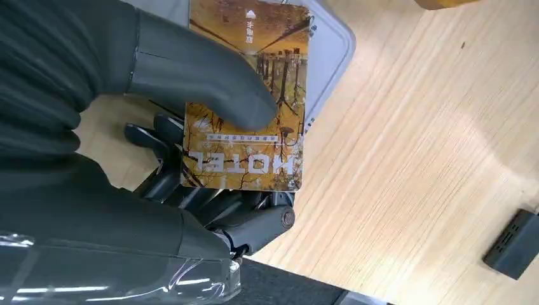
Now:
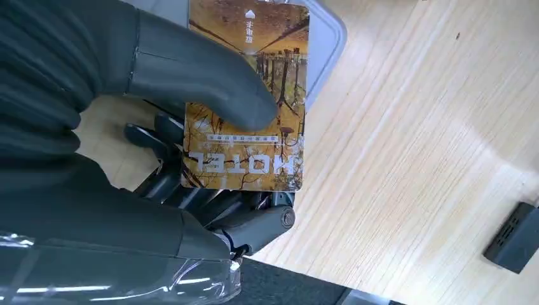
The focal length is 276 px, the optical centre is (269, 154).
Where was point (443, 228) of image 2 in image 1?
[444, 233]
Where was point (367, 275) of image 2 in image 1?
[367, 278]
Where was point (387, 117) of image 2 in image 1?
[392, 123]
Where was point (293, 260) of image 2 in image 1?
[296, 262]
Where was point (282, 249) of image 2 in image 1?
[285, 250]
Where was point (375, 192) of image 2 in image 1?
[378, 196]
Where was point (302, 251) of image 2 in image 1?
[305, 253]
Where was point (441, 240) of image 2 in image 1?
[441, 245]
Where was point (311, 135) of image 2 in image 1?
[318, 139]
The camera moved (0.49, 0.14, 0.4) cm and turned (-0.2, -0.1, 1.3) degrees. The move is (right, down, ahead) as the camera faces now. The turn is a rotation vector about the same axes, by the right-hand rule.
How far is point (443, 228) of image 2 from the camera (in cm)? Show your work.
Match in image 1: (444, 233)
Lens distortion: small
Corrected for the turn = (444, 233) rotated by (0.2, 0.1, -1.3) degrees = (446, 228)
Disparity in x = 446 - 443 = 3 px, too small to triangulate
Depth by eye: about 24.3 cm
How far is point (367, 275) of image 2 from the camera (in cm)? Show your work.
Match in image 1: (367, 278)
Lens distortion: small
Corrected for the turn = (367, 278) rotated by (0.2, 0.1, -1.3) degrees = (370, 275)
Disparity in x = 370 - 367 = 3 px, too small to triangulate
Depth by eye: about 23.3 cm
